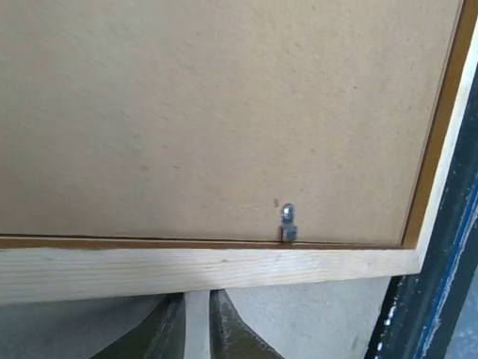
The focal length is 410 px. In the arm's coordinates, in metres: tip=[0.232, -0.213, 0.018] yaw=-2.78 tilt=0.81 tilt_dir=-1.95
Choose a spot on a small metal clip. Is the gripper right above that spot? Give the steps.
Small metal clip: at (287, 212)
Spot straight below the gripper: (188, 292)
Gap right in the picture ~ 0.052 m
Gap up in the picture ~ 0.024 m
Picture right, in the arm's axes = (cos(yaw), sin(yaw)) = (cos(-2.78), sin(-2.78)) = (-0.935, -0.354)
Picture up, in the arm's axes = (-sin(yaw), cos(yaw)) = (0.354, -0.935)
Move = gap right * picture right + gap up * picture up = 0.052 * (-0.935, -0.354) + 0.024 * (0.354, -0.935) = (-0.040, -0.041) m
Goal = tip + move = (0.232, -0.213) + (-0.040, -0.041) = (0.192, -0.254) m
Length of the move = sqrt((-0.040)**2 + (-0.041)**2) = 0.057 m
Lined up (within 0.02 m)? 0.057 >= 0.02, so no
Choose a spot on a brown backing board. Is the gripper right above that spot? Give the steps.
Brown backing board: at (237, 82)
Spot straight below the gripper: (188, 292)
Gap right in the picture ~ 0.019 m
Gap up in the picture ~ 0.076 m
Picture right, in the arm's axes = (cos(yaw), sin(yaw)) = (cos(-2.78), sin(-2.78)) = (-0.935, -0.354)
Picture up, in the arm's axes = (-sin(yaw), cos(yaw)) = (0.354, -0.935)
Move = gap right * picture right + gap up * picture up = 0.019 * (-0.935, -0.354) + 0.076 * (0.354, -0.935) = (0.009, -0.078) m
Goal = tip + move = (0.232, -0.213) + (0.009, -0.078) = (0.241, -0.291) m
Length of the move = sqrt(0.009**2 + (-0.078)**2) = 0.079 m
Lined up (within 0.02 m)? 0.079 >= 0.02, so no
